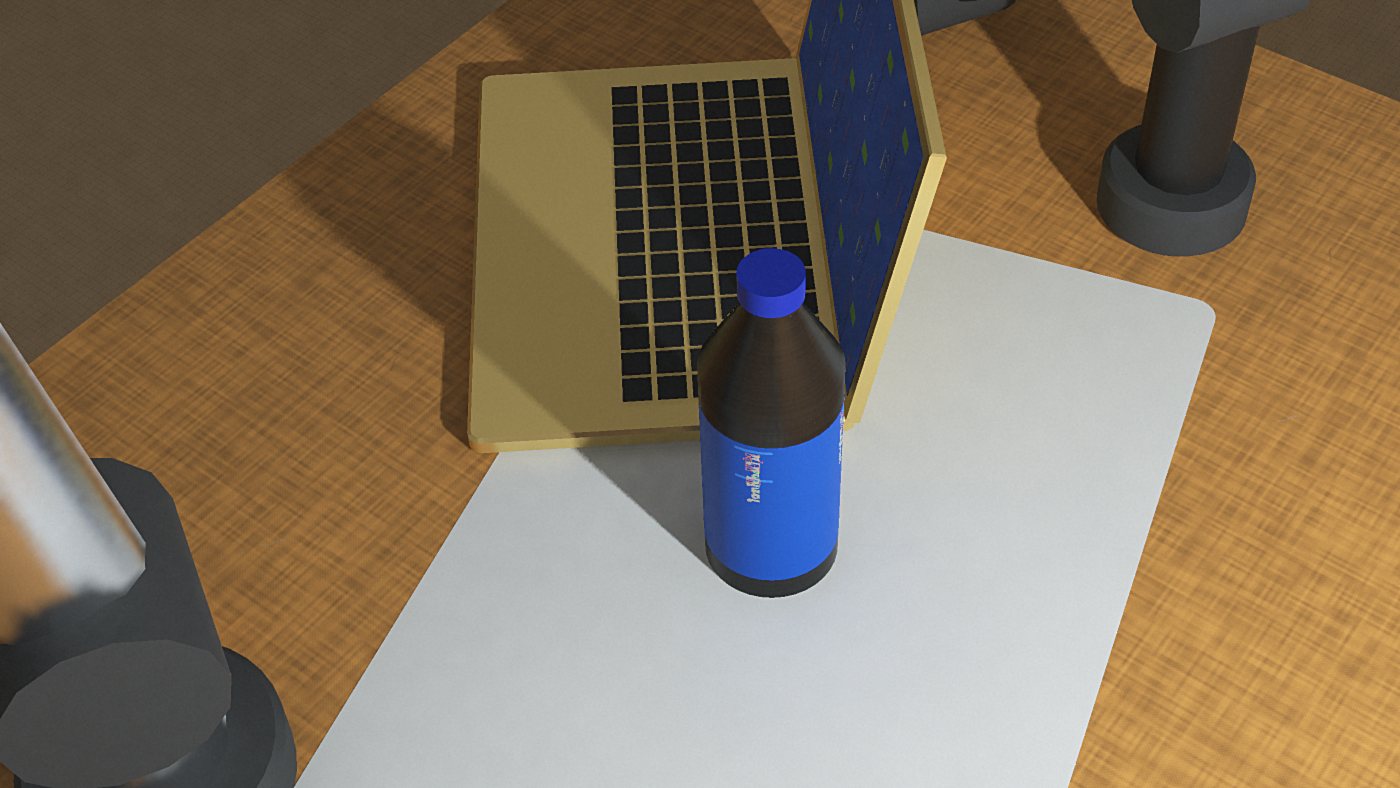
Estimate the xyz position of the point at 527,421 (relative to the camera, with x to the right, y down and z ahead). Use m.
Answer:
(-0.092, 0.015, 1.016)

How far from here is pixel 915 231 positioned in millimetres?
910

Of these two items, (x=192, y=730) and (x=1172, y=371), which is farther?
(x=1172, y=371)

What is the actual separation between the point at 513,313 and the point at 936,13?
0.332 metres

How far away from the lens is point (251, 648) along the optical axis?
93.9 centimetres

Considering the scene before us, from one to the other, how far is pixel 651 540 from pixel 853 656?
4.86 inches

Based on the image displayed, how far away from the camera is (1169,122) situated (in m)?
1.053

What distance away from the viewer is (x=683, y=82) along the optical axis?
47.22 inches

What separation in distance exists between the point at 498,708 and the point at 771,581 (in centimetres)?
14.7

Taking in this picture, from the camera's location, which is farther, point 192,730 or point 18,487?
point 192,730

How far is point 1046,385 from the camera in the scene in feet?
3.407

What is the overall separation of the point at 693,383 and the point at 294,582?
0.235m

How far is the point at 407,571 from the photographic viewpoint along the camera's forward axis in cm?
96.8

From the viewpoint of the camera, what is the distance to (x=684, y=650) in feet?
3.055

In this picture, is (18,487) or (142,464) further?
(142,464)

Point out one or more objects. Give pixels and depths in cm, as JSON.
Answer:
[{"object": "bottle", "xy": [771, 434], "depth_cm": 85.5}]

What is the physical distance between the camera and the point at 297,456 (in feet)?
3.348

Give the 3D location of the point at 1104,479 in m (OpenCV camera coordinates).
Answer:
(0.211, 0.045, 0.994)
